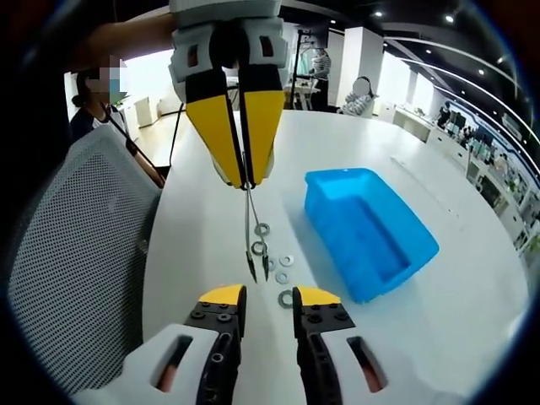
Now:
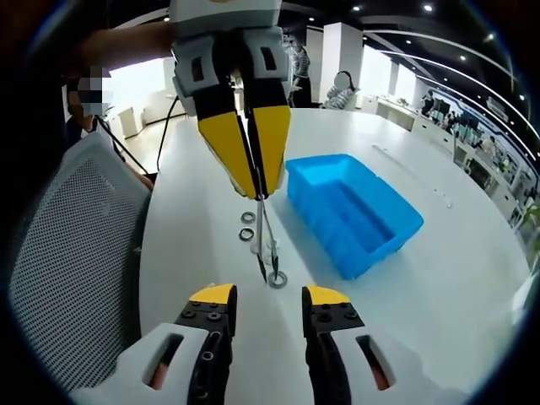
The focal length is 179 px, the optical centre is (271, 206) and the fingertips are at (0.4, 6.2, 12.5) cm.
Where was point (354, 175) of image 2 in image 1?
[374, 192]
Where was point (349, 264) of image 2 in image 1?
[363, 289]
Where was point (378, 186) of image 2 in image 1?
[396, 205]
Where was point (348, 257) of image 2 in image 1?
[362, 282]
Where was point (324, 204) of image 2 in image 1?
[342, 222]
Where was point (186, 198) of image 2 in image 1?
[197, 199]
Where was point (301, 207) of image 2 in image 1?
[318, 224]
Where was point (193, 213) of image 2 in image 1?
[204, 216]
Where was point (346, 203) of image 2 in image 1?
[364, 223]
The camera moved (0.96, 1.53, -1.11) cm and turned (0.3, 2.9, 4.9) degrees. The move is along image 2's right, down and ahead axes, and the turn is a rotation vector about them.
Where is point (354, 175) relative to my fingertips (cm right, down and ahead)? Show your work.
In image 1: (374, 192)
Lens distortion: large, but it has little effect on this depth
Without the rotation = (374, 192) rotated by (-0.3, -2.9, -4.9) degrees = (361, 185)
Disparity in y = 185 - 175 = 10 px
Pixels from centre = 185 - 206 = -21 px
Depth = (focal length · move down - pixels from centre · move ahead) / disparity = (179 · 1.53 - (-21) · (-1.11)) / 10 = (273.87 - 23.31) / 10 = 250.56 / 10 = 25.1 cm
Right of the camera ≈ 12.9 cm
Down from the camera ≈ -4.7 cm
Offset = (right, down, depth) - fingertips = (12.9, -4.7, 25.1) - (0.4, 6.2, 12.5) = (12.5, -10.9, 12.6) cm
If I closed now, would that point be between the fingertips? no
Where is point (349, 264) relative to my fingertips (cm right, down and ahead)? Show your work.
In image 1: (363, 289)
Lens distortion: too large to triangulate
Depth by eye ≈ 15.2 cm
Right of the camera ≈ 7.5 cm
Down from the camera ≈ 5.5 cm
Offset = (right, down, depth) - fingertips = (7.5, 5.5, 15.2) - (0.4, 6.2, 12.5) = (7.1, -0.7, 2.7) cm
If I closed now, would that point be between the fingertips? no
